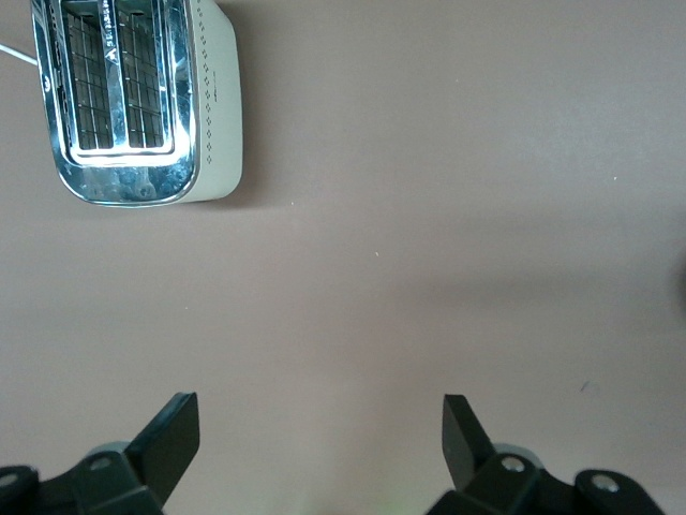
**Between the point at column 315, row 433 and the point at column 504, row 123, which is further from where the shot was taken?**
point at column 315, row 433

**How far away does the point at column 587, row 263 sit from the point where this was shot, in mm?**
592

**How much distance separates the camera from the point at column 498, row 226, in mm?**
588

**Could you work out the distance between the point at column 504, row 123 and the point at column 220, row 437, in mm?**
637

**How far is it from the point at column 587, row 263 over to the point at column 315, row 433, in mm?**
483

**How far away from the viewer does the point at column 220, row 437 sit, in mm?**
665

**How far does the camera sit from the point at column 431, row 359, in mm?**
626

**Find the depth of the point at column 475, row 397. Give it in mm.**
634

